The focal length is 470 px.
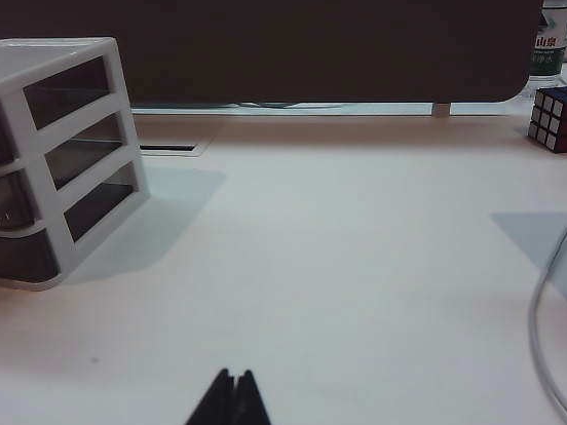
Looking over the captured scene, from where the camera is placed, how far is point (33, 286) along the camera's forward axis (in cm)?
36.7

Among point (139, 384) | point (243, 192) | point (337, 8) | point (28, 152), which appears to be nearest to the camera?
point (139, 384)

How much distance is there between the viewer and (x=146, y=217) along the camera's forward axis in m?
0.46

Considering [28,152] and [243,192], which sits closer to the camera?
[28,152]

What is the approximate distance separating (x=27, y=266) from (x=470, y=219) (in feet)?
1.23

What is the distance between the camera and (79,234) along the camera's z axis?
0.40 m

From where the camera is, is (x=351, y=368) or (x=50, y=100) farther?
(x=50, y=100)

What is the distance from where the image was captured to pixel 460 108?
2.248 ft

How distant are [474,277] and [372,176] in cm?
18.5

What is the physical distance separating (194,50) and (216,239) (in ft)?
1.09

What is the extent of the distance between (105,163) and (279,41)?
0.30 metres

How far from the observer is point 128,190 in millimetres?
465

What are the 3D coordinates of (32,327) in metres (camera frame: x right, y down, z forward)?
(-0.177, 0.082, 0.332)

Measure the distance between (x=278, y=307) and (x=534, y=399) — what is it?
0.17 meters

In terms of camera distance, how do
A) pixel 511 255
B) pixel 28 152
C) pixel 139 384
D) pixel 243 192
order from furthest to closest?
pixel 243 192 → pixel 511 255 → pixel 28 152 → pixel 139 384

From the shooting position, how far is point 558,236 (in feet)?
1.31

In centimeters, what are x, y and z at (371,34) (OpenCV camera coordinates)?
(11.0, -22.3, 58.6)

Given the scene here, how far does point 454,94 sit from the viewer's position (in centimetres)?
61.4

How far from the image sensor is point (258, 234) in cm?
42.2

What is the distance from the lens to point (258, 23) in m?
0.60

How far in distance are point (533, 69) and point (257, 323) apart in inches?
23.96

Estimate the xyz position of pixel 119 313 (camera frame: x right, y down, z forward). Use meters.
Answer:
(-0.119, 0.073, 0.341)
